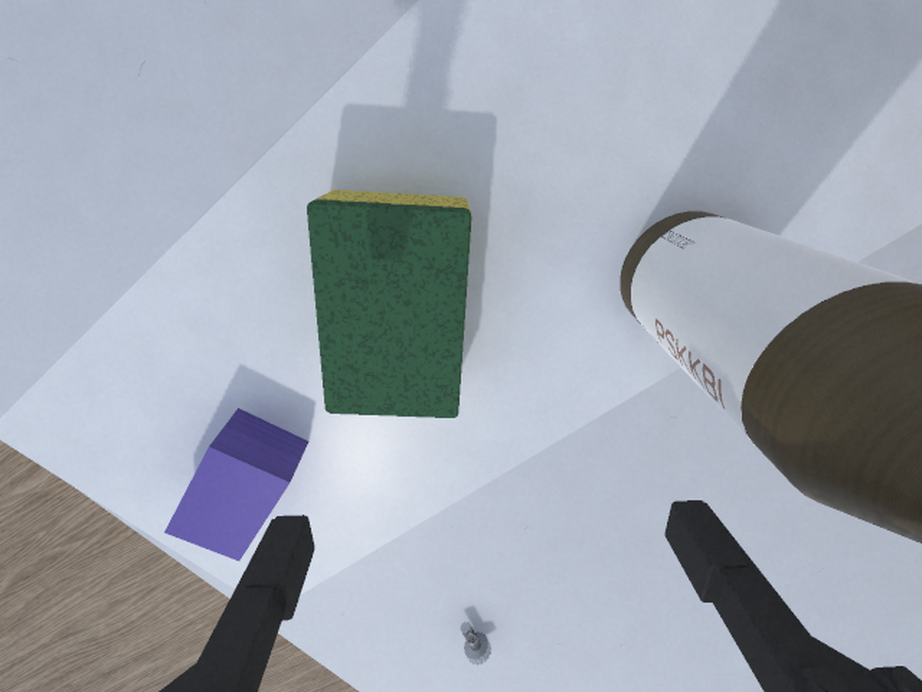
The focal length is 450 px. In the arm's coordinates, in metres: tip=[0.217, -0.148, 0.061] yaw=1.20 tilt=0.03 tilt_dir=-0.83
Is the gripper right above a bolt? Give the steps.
Bolt: pixel (476, 645)
Spot straight below the gripper: (475, 357)
Error right in the image ≈ 0.001 m
Error up in the image ≈ -0.226 m
Image right, in the arm's axes = (cos(yaw), sin(yaw)) = (cos(1.20), sin(1.20)) = (0.362, 0.932)
Image up, in the arm's axes = (-sin(yaw), cos(yaw)) = (-0.932, 0.362)
Move = error right × image right + error up × image up = 0.001 × (0.362, 0.932) + (-0.226) × (-0.932, 0.362) = (0.211, -0.081) m
New position = tip + move = (0.217, -0.148) + (0.211, -0.081) = (0.428, -0.229) m
Distance to move = √(0.211² + (-0.081)²) = 0.226 m
Lined up (within 0.02 m)? 0.226 ≥ 0.02, so no
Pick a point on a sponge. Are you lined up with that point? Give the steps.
Sponge: pixel (391, 300)
Spot straight below the gripper: (475, 357)
Error right in the image ≈ -0.035 m
Error up in the image ≈ 0.045 m
Image right, in the arm's axes = (cos(yaw), sin(yaw)) = (cos(1.20), sin(1.20)) = (0.362, 0.932)
Image up, in the arm's axes = (-sin(yaw), cos(yaw)) = (-0.932, 0.362)
Move = error right × image right + error up × image up = -0.035 × (0.362, 0.932) + 0.045 × (-0.932, 0.362) = (-0.055, -0.016) m
New position = tip + move = (0.217, -0.148) + (-0.055, -0.016) = (0.162, -0.164) m
Distance to move = √((-0.055)² + (-0.016)²) = 0.057 m
Lined up (within 0.02 m)? 0.057 ≥ 0.02, so no
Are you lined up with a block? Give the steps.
Block: pixel (236, 485)
Spot straight below the gripper: (475, 357)
Error right in the image ≈ -0.121 m
Error up in the image ≈ -0.052 m
Image right, in the arm's axes = (cos(yaw), sin(yaw)) = (cos(1.20), sin(1.20)) = (0.362, 0.932)
Image up, in the arm's axes = (-sin(yaw), cos(yaw)) = (-0.932, 0.362)
Move = error right × image right + error up × image up = -0.121 × (0.362, 0.932) + (-0.052) × (-0.932, 0.362) = (0.005, -0.132) m
New position = tip + move = (0.217, -0.148) + (0.005, -0.132) = (0.222, -0.280) m
Distance to move = √(0.005² + (-0.132)²) = 0.132 m
Lined up (within 0.02 m)? 0.132 ≥ 0.02, so no
